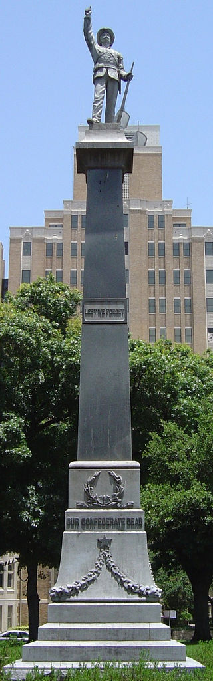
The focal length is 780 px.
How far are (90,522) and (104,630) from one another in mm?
1600

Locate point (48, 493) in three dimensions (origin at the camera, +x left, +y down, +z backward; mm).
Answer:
(1687, 4497, -22969)

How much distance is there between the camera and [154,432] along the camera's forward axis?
24844mm

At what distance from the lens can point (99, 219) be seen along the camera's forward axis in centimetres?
1315

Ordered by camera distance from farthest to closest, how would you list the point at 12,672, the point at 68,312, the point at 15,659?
the point at 68,312 > the point at 15,659 > the point at 12,672

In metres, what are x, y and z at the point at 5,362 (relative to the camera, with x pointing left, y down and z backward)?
(2.96, 0.64, -23.03)

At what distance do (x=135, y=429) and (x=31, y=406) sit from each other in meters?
3.40

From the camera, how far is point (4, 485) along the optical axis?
23.1 m

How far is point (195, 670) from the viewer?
9383mm

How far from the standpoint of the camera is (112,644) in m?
10.1

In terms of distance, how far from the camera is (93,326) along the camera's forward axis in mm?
12555

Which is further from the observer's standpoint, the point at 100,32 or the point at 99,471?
the point at 100,32

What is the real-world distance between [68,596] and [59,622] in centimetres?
37

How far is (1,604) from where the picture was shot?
64.7 meters

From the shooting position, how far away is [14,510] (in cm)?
2217

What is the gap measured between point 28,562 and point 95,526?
14421mm

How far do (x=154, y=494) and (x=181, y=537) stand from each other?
295 centimetres

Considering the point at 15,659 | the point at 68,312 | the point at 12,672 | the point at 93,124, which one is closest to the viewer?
the point at 12,672

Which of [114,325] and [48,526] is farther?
[48,526]

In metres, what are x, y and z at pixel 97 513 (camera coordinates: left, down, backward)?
(0.13, 2.54, -11.46)

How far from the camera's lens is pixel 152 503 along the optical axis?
2275cm

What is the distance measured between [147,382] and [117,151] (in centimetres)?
1172

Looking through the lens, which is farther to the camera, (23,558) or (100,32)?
(23,558)
